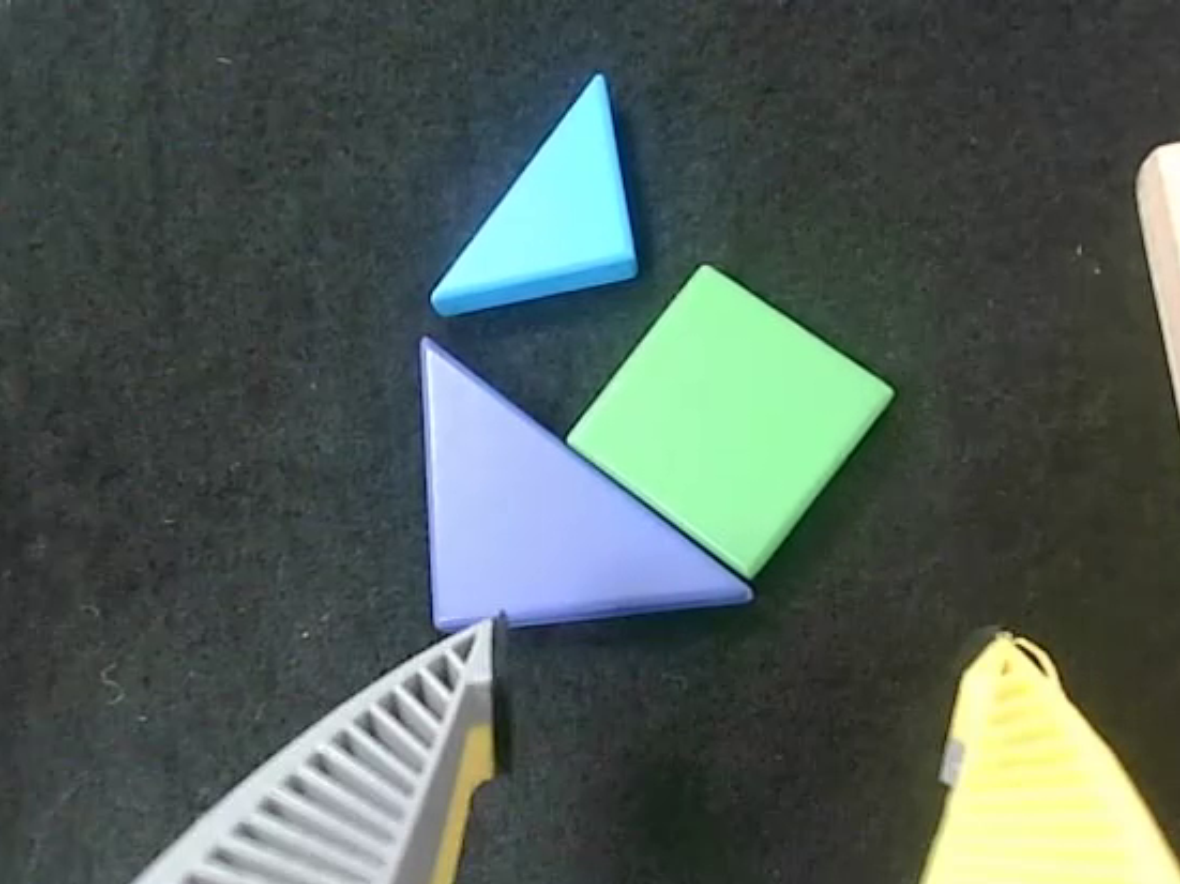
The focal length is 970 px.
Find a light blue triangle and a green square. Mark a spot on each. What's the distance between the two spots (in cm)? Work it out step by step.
Light blue triangle: pixel (545, 210), depth ≈ 15.5 cm
Green square: pixel (731, 418), depth ≈ 14.0 cm
Gap across the image ≈ 4.4 cm
Depth gap = 15.5 - 14.0 = 1.5 cm
Distance = √(gap across the image² + depth gap²) = √(4.4² + 1.5²) = 4.6 cm
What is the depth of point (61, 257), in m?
0.179
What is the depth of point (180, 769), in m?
0.153
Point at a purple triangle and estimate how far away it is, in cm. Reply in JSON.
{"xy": [523, 516], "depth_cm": 14.2}
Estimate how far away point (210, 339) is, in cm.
17.0
